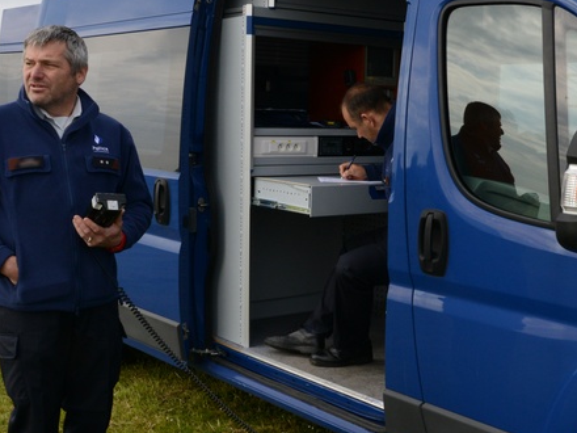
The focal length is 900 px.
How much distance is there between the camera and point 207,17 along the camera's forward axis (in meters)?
4.70

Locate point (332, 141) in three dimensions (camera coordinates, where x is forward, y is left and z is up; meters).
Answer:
(5.19, -0.25, 0.43)

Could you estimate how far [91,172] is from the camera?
337cm

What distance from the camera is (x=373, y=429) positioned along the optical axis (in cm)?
387

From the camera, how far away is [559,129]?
2.90 m

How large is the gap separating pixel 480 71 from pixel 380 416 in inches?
62.8

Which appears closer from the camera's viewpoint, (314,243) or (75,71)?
(75,71)

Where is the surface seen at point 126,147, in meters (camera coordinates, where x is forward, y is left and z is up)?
(3.58, 0.63, 0.27)

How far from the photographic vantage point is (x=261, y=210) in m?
5.51

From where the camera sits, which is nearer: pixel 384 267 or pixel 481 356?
pixel 481 356

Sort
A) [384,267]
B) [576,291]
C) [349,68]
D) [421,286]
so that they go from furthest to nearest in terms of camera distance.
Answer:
[349,68]
[384,267]
[421,286]
[576,291]

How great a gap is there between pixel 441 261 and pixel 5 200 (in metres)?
1.57

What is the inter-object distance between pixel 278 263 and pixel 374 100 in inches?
58.1

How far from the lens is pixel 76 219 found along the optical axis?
3.26 metres

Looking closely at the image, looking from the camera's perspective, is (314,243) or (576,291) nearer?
(576,291)

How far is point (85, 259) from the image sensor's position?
132 inches

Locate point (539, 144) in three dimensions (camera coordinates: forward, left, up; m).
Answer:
(2.97, -0.84, 0.24)

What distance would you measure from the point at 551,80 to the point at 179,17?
247 cm

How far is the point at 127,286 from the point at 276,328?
3.03ft

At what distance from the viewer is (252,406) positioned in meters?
5.46

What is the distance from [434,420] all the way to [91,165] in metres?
1.58

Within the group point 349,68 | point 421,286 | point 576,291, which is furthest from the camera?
point 349,68

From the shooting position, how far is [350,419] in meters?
4.02
